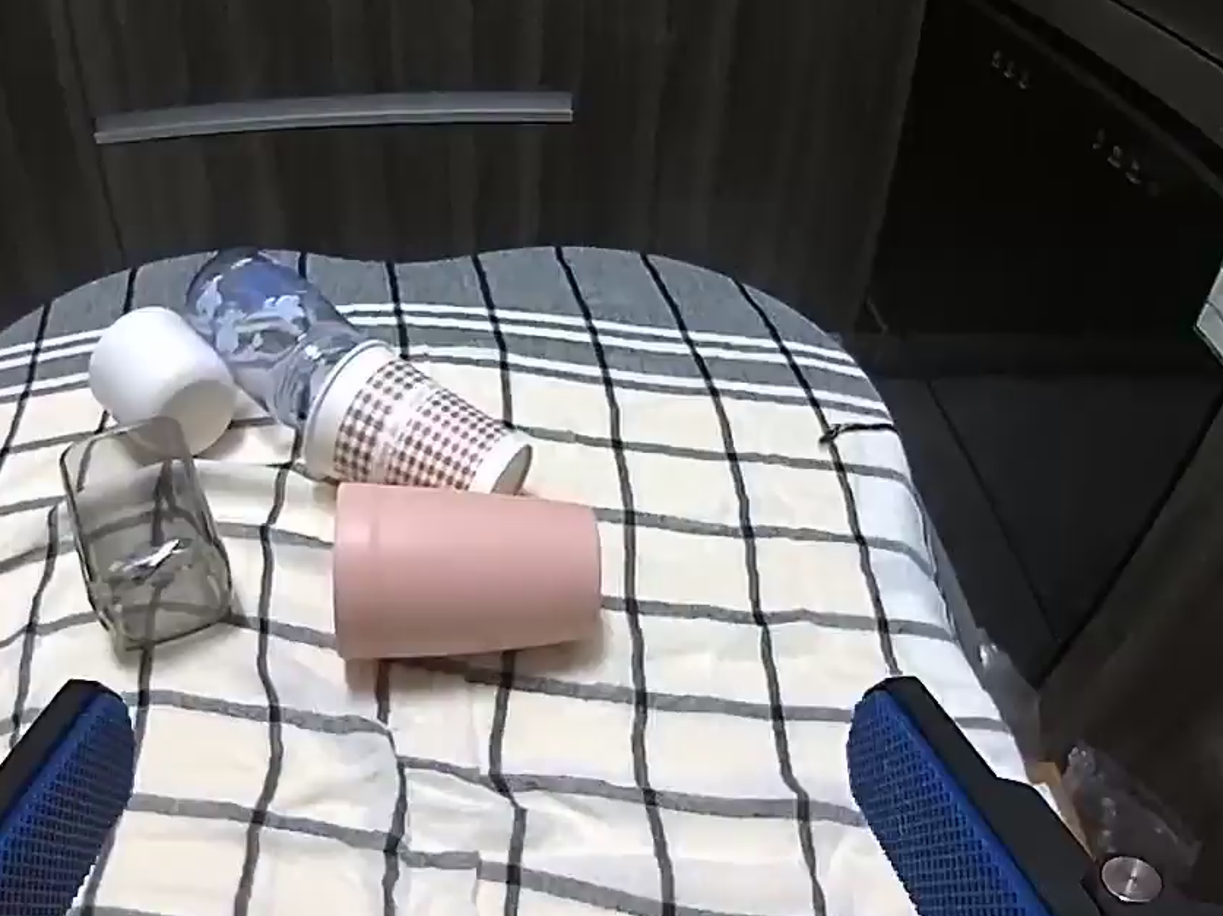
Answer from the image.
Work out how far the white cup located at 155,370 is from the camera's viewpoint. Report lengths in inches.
Estimated at 17.2 in.
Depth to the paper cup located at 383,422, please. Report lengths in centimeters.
About 41.1 cm from the camera.
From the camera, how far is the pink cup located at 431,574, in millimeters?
The camera is 343 mm from the pink cup located at 431,574.
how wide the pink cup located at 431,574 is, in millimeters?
I'd say 65 mm.
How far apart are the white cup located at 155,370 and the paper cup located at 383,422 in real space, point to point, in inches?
Close to 5.0 in.
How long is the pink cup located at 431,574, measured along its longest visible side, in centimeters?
Maybe 10.4 cm.
